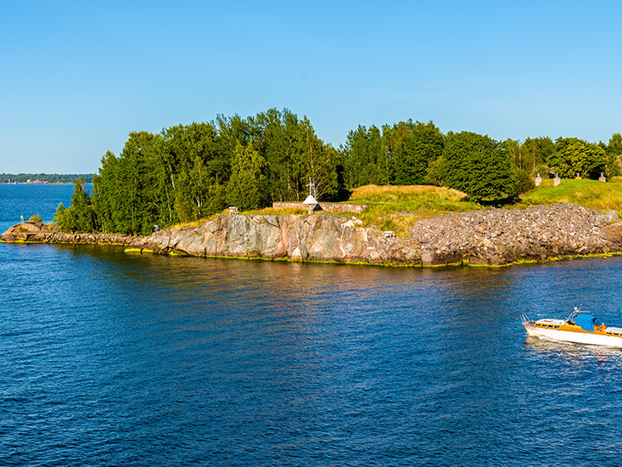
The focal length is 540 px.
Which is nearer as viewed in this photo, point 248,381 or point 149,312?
point 248,381

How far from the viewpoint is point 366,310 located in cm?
6401

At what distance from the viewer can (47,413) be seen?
128 feet

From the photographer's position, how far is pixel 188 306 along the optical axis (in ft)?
226

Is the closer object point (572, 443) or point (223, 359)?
point (572, 443)

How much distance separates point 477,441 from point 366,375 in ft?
38.7

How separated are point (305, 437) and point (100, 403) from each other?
16349mm

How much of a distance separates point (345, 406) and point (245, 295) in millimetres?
35956

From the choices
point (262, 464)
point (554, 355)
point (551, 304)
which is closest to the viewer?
point (262, 464)

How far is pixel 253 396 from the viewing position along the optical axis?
41780 mm

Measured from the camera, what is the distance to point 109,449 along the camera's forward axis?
113 ft

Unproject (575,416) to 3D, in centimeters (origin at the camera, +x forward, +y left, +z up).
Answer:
(3824, -1866, -1290)

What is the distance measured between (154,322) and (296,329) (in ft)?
56.0

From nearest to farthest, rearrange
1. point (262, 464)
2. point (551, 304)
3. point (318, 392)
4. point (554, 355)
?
point (262, 464), point (318, 392), point (554, 355), point (551, 304)

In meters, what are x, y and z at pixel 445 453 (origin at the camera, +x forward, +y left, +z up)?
(33.80, -8.36, -13.75)

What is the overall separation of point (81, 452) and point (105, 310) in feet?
117

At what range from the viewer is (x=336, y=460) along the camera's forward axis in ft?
108

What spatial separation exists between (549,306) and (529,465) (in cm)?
3419

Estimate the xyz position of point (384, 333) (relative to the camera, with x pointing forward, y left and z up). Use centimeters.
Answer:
(5555, -757, -1025)

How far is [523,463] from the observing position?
32.6 m

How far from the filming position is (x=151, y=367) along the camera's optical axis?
48061 mm

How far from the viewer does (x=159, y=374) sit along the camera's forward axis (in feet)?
152

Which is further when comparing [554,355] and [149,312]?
[149,312]
